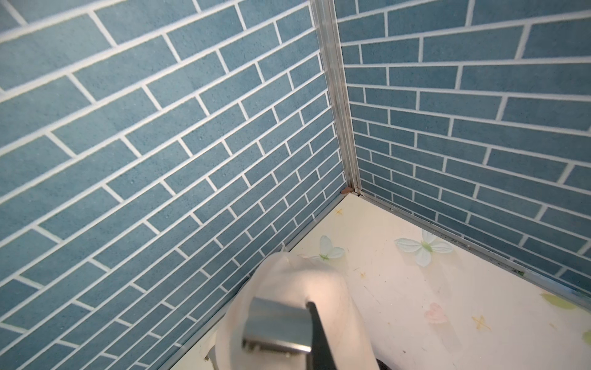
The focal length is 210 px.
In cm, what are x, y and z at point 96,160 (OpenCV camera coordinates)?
(-30.7, -4.4, 31.5)

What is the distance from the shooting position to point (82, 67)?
27.6 cm

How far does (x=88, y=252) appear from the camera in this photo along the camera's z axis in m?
0.347

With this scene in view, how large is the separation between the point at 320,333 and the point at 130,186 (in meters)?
0.408

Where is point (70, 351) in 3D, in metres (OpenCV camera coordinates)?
(-0.419, 0.271, 0.379)

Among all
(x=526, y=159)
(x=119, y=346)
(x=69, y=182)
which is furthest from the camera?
(x=119, y=346)

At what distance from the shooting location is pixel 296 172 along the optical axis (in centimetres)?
54.9

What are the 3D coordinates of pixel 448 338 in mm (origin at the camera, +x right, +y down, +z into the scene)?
(272, 247, 373)

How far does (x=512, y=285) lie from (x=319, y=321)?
53.1 centimetres

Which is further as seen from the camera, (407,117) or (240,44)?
(407,117)

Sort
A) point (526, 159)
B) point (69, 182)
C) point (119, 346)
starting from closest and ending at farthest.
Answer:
point (69, 182) → point (526, 159) → point (119, 346)

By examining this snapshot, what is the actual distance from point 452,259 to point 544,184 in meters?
0.203

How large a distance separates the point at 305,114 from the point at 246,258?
1.243ft

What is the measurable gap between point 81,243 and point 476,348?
0.683m

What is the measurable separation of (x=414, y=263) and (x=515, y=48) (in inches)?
15.42

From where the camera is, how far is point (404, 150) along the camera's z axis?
1.713 ft

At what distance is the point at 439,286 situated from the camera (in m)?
0.433

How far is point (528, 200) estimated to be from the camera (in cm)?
37.0

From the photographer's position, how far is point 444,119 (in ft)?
1.335

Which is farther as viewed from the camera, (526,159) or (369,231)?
(369,231)

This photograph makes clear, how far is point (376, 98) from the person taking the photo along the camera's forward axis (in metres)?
0.500

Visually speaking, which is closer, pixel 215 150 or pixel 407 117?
pixel 215 150

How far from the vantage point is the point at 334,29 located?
438 millimetres
